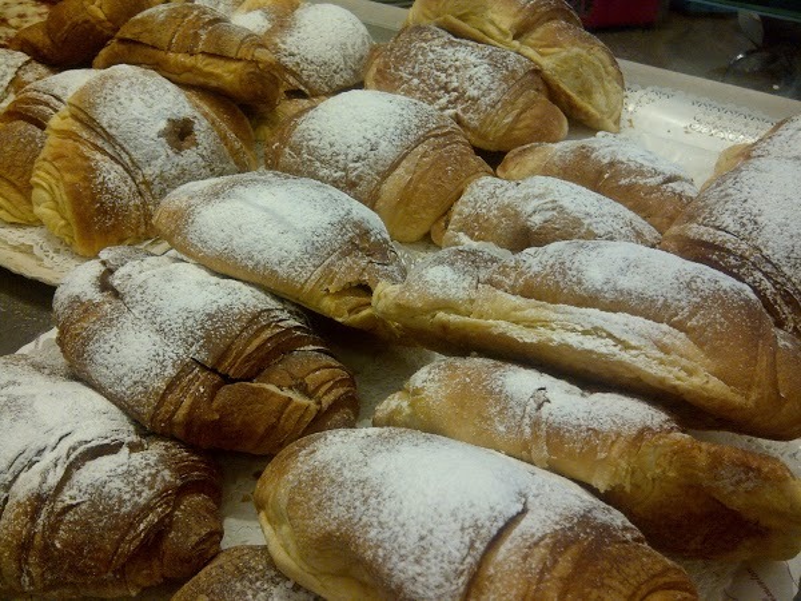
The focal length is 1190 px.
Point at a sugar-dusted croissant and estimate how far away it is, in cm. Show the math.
Location: (198, 354)
Edges: (56, 295), (355, 418)
Span in the image = sqrt((355 - 56)^2 + (418 - 295)^2) = 323 px
True span ≈ 12.5 cm
Depth = focal length * true span / span in the image = 1190 * 12.5 / 323 = 46.1 cm
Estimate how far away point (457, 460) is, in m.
0.387
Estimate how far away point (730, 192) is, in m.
0.498
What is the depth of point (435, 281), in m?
0.457
